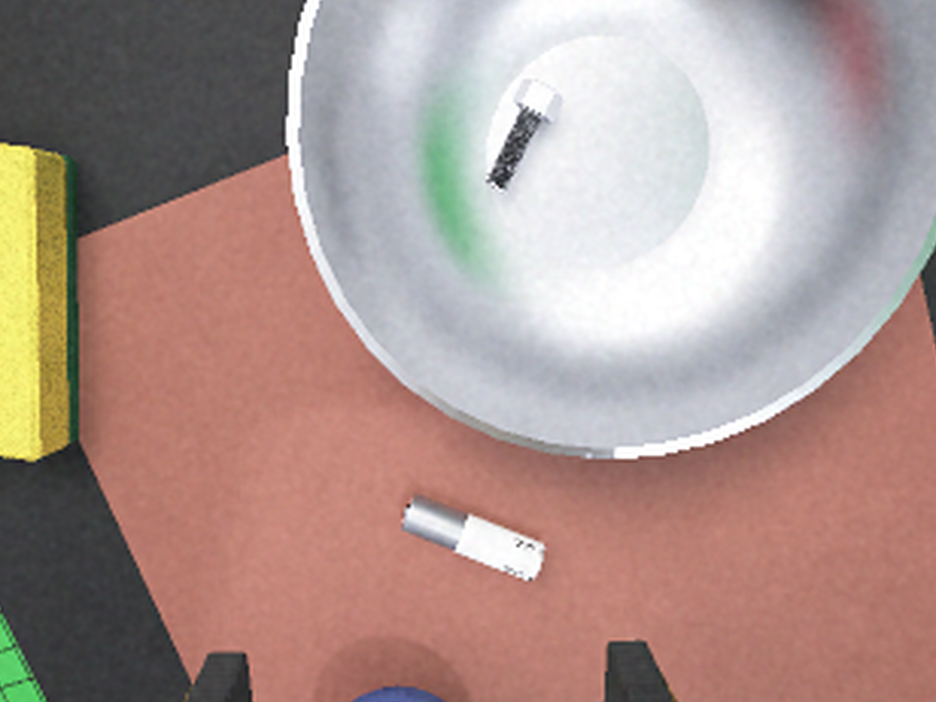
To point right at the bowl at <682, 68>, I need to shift 78 mm right and 129 mm up.
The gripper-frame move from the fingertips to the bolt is 29 mm right, 111 mm up and 117 mm forward.
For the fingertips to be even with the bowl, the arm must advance 122 mm.
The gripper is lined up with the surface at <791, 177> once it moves 110 mm right and 97 mm up.
